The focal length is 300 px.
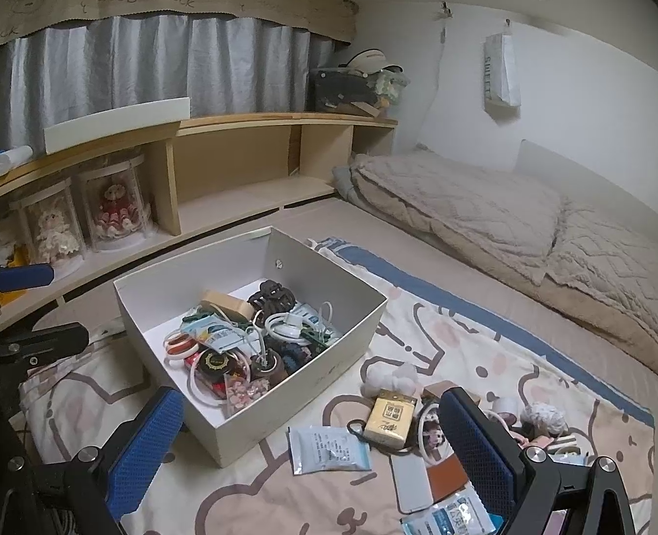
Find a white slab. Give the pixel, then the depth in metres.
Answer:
(413, 480), 0.274 metres

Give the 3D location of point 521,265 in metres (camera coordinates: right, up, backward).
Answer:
(0.555, 0.023, -0.748)

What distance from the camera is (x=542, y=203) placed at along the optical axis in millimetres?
818

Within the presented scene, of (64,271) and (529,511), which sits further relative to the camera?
(64,271)

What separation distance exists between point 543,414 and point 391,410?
246 millimetres

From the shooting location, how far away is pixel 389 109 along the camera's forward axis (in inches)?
48.41

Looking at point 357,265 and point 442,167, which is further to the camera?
point 442,167

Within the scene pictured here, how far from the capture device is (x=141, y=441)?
0.223 ft

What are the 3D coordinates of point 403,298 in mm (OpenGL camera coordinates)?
(152, -61, -605)

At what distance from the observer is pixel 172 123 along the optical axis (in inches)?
21.32

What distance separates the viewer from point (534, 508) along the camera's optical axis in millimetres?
42

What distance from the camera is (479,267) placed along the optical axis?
81.5cm

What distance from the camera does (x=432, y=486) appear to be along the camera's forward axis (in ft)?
0.867

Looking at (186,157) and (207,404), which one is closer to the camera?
(207,404)

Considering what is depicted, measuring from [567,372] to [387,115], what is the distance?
46.34 inches

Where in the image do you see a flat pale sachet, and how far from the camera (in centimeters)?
(326, 449), 30.6 centimeters

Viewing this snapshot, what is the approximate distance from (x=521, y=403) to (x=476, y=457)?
0.448 meters

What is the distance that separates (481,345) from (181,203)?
3.015ft

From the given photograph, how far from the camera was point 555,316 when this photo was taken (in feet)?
2.167

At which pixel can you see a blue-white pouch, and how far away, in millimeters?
[449,527], 216 millimeters

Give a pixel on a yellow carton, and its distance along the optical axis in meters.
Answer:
(390,419), 0.336 meters
